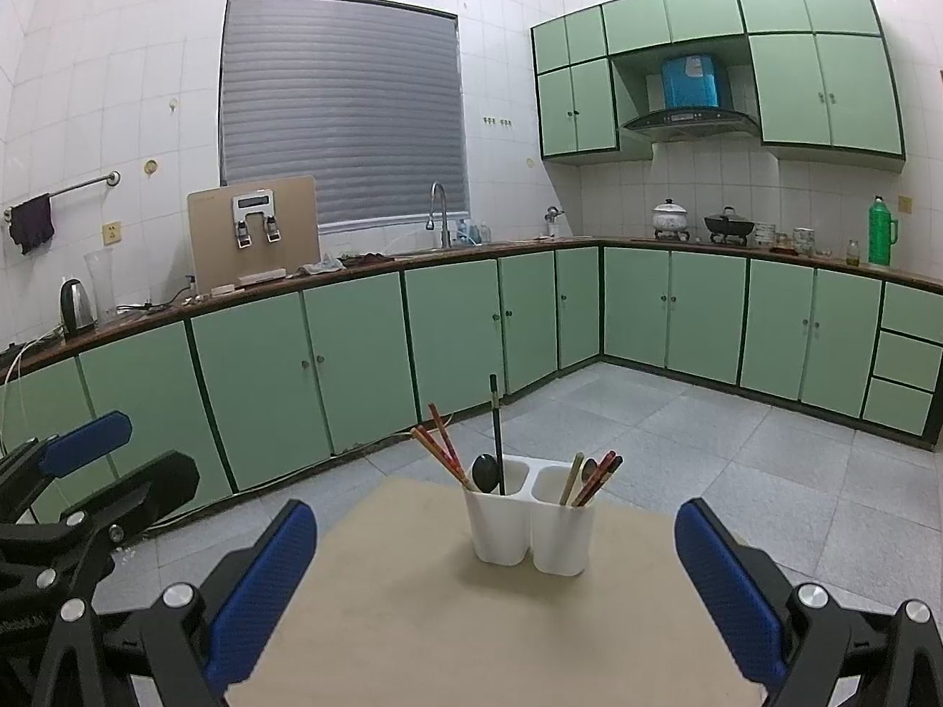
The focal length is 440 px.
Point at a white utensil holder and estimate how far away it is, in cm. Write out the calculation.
Location: (520, 520)
Opposite edges: (467, 506), (592, 522)
Size in the image = √((592 - 467)² + (522 - 506)²) = 126 px
True size ≈ 14.0 cm
Distance = focal length × true size / size in the image = 440 × 14.0 / 126 = 48.9 cm
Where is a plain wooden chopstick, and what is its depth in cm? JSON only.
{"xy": [421, 436], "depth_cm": 43.4}
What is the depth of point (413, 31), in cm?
188.5
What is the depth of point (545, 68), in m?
2.420
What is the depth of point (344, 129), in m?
1.852
